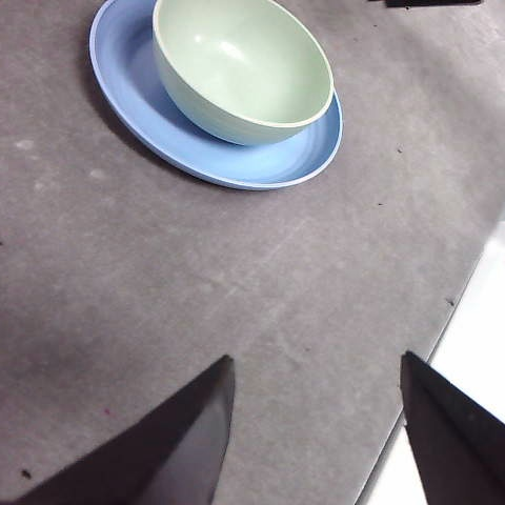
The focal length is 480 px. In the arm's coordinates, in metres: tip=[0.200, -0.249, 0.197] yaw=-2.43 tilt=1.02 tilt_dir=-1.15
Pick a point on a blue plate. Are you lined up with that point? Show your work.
Blue plate: at (120, 36)
Where the gripper would land if lowered vertically: (184, 480)
Offset right in the picture ≈ -0.098 m
Offset up in the picture ≈ 0.288 m
Picture right, in the arm's axes = (cos(yaw), sin(yaw)) = (cos(-2.43), sin(-2.43)) = (-0.757, -0.653)
Picture up, in the arm's axes = (-sin(yaw), cos(yaw)) = (0.653, -0.757)
Move = offset right · picture right + offset up · picture up = -0.098 · (-0.757, -0.653) + 0.288 · (0.653, -0.757) = (0.262, -0.154) m
New position = tip + move = (0.200, -0.249) + (0.262, -0.154) = (0.462, -0.403) m
Length of the move = √(0.262² + (-0.154)²) = 0.304 m
Lined up (within 0.02 m)? 0.304 ≥ 0.02, so no
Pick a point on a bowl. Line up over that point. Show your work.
Bowl: at (242, 67)
Where the gripper would land if lowered vertically: (184, 480)
Offset right in the picture ≈ -0.005 m (measured parallel to the ground, though from here the point appears right of the landing spot)
Offset up in the picture ≈ 0.317 m
Picture right, in the arm's axes = (cos(yaw), sin(yaw)) = (cos(-2.43), sin(-2.43)) = (-0.757, -0.653)
Picture up, in the arm's axes = (-sin(yaw), cos(yaw)) = (0.653, -0.757)
Move = offset right · picture right + offset up · picture up = -0.005 · (-0.757, -0.653) + 0.317 · (0.653, -0.757) = (0.211, -0.237) m
New position = tip + move = (0.200, -0.249) + (0.211, -0.237) = (0.411, -0.486) m
Length of the move = √(0.211² + (-0.237)²) = 0.317 m
Lined up before the move (within 0.02 m)? 0.317 ≥ 0.02, so no
